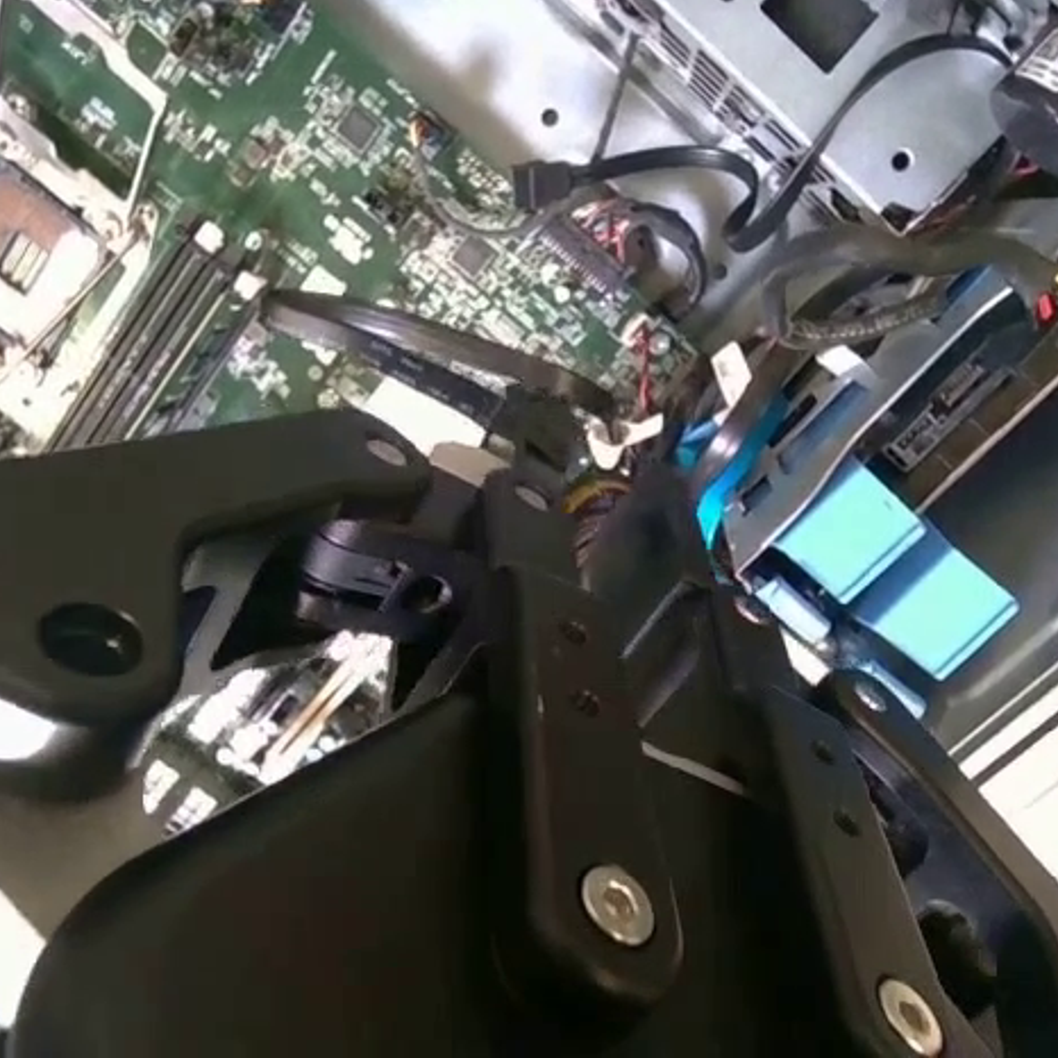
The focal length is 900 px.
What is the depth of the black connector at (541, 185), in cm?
29.0
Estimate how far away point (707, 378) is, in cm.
30.8
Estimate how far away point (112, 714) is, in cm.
6.3
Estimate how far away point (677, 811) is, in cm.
8.4
